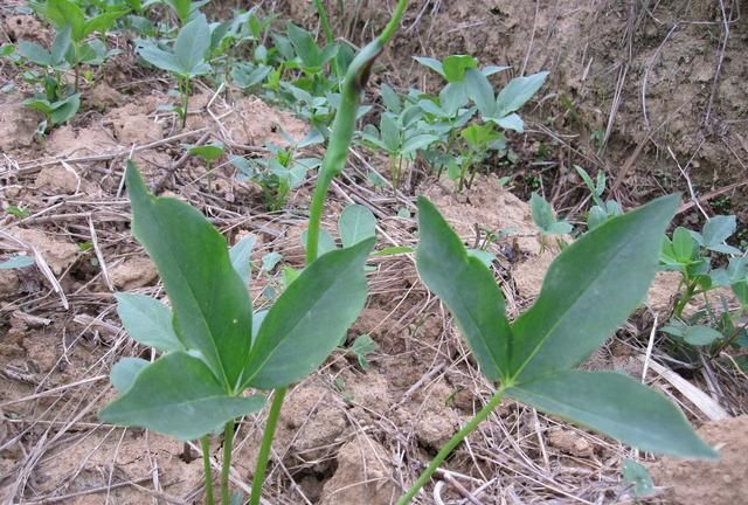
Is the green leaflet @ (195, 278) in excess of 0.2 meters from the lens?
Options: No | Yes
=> Yes
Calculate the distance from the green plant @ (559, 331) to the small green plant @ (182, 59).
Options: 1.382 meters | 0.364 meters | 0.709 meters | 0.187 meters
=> 0.364 meters
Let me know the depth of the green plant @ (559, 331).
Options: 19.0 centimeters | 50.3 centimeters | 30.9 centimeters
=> 30.9 centimeters
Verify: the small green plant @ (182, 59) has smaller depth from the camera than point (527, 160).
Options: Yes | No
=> Yes
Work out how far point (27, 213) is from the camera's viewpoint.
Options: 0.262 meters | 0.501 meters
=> 0.501 meters
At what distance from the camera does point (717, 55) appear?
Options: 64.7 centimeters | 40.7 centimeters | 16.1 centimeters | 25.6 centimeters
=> 64.7 centimeters
